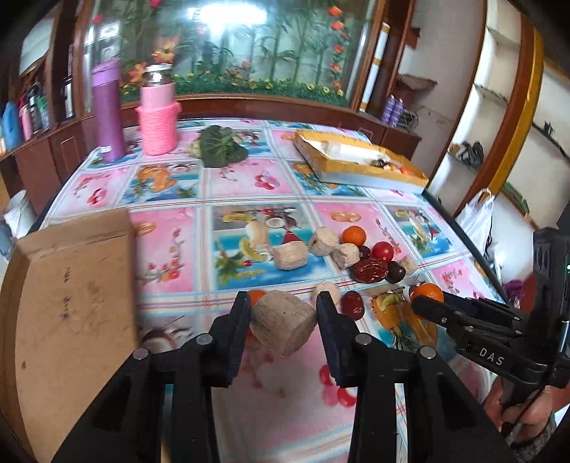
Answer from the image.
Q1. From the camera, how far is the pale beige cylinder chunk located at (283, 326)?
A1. Approximately 11.0 centimeters.

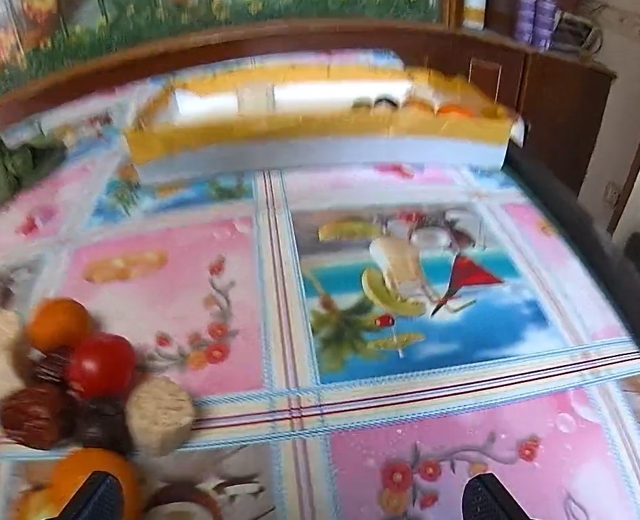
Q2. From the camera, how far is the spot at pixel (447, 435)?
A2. Approximately 14.6 centimeters.

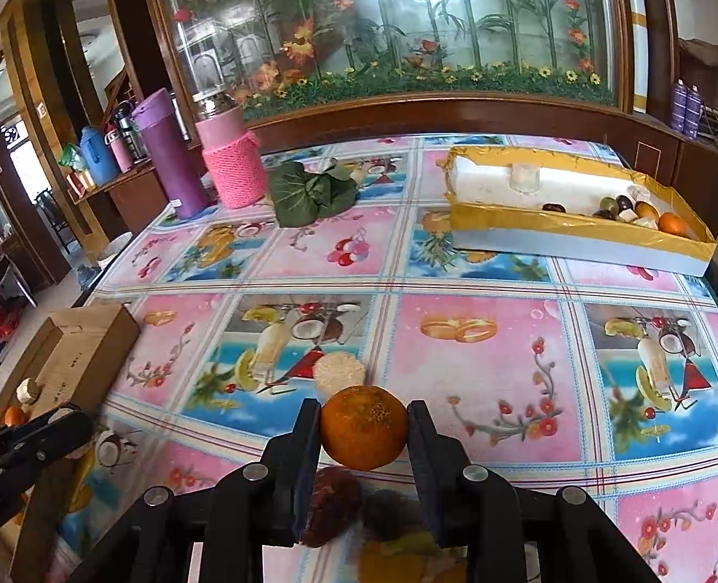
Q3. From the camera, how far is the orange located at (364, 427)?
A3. Approximately 10.0 centimeters.

